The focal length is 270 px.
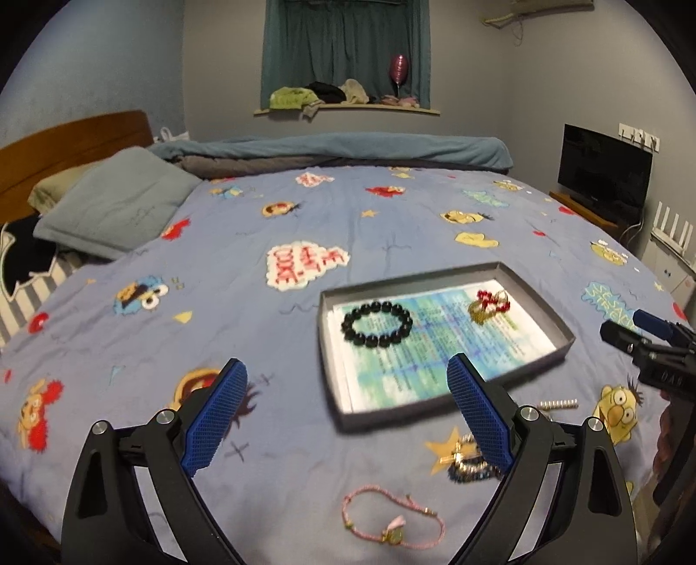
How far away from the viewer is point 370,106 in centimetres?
193.2

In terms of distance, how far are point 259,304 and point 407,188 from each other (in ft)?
2.244

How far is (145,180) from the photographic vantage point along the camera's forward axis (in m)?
0.724

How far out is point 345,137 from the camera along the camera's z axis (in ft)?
3.651

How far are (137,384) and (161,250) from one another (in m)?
0.367

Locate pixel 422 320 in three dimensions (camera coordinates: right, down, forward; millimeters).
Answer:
(99, 44, 348)

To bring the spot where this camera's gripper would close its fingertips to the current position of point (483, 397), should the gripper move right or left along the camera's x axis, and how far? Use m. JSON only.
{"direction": "right", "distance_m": 0.046}

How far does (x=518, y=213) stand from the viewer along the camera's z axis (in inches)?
26.60

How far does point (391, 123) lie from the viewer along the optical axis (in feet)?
6.657

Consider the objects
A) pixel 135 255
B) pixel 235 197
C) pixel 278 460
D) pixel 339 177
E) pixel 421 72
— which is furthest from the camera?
pixel 421 72

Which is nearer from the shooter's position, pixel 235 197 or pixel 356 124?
pixel 235 197

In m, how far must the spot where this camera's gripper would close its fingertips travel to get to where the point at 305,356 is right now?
0.188

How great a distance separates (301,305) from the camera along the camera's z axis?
0.379 metres

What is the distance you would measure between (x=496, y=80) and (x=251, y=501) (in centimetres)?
310.0

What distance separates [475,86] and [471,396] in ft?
9.236

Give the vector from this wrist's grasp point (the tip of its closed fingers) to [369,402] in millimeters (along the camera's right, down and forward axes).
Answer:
(21, 80, 119)

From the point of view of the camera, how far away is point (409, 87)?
211.8cm

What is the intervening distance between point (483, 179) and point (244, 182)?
3.304 feet

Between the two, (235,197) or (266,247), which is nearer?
(266,247)

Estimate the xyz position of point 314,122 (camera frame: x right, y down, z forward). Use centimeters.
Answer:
(-28.4, -140.2, 196.6)

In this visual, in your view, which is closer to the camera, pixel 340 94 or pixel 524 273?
pixel 524 273

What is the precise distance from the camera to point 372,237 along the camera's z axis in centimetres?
55.4

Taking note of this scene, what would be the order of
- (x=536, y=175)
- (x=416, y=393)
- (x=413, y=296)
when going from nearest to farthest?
1. (x=416, y=393)
2. (x=413, y=296)
3. (x=536, y=175)

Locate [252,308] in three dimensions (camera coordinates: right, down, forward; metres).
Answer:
(-0.139, 0.031, 0.374)

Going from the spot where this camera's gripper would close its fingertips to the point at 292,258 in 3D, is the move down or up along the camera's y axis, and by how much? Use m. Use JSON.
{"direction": "up", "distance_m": 0.087}

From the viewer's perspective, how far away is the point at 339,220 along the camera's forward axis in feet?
2.089

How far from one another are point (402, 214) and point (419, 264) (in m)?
0.248
